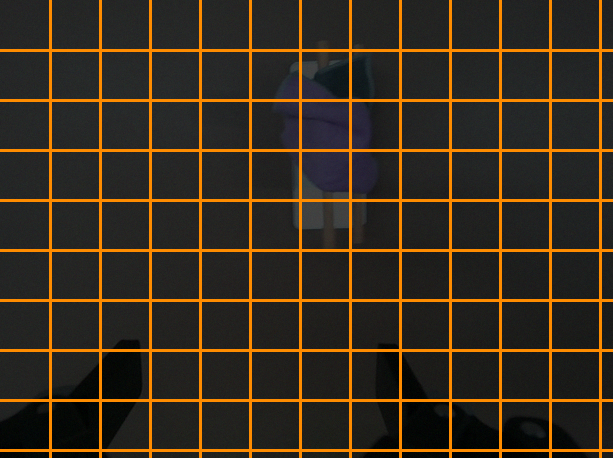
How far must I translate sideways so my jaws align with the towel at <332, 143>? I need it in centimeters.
6 cm right
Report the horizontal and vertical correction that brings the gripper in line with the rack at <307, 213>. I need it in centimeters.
4 cm right, 2 cm up
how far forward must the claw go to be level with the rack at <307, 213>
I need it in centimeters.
approximately 44 cm
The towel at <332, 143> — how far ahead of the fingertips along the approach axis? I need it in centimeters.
approximately 30 cm
